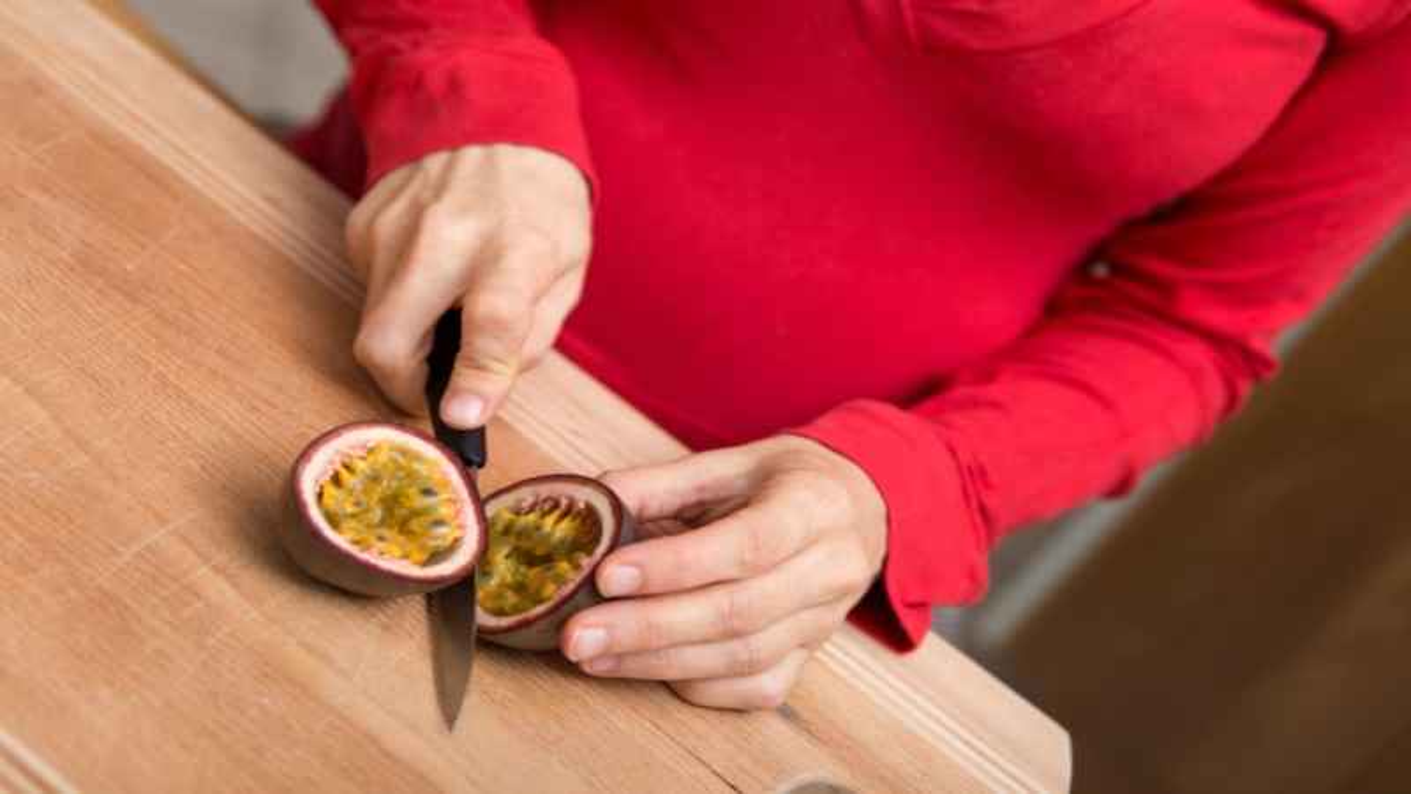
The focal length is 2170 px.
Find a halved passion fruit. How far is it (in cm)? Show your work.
Position in the image: (381, 512)
Edge pixels: (291, 487), (484, 539)
Apparent size = sqrt((484 - 291)^2 + (539 - 487)^2) = 200 px
True size ≈ 6.7 cm
Depth = focal length * true size / apparent size = 2170 * 6.7 / 200 = 72.7 cm
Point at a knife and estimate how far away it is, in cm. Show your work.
Position in the image: (462, 591)
Edge pixels: (448, 313), (452, 729)
Apparent size = sqrt((452 - 448)^2 + (729 - 313)^2) = 416 px
True size ≈ 13.7 cm
Depth = focal length * true size / apparent size = 2170 * 13.7 / 416 = 71.5 cm
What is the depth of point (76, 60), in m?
0.843
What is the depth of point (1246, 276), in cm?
96.2
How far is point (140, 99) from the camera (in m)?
0.845
